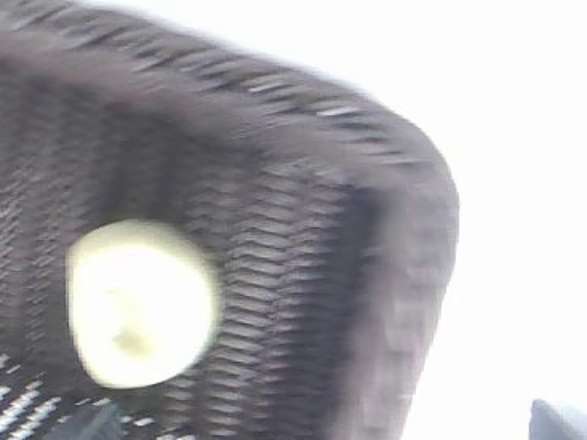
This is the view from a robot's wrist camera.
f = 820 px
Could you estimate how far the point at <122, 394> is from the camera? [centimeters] 30.0
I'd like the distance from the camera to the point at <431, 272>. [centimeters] 26.9
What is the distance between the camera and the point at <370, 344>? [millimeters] 274
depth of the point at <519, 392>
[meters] 0.271
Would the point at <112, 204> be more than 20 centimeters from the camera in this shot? Yep.
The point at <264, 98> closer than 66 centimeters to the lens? Yep.
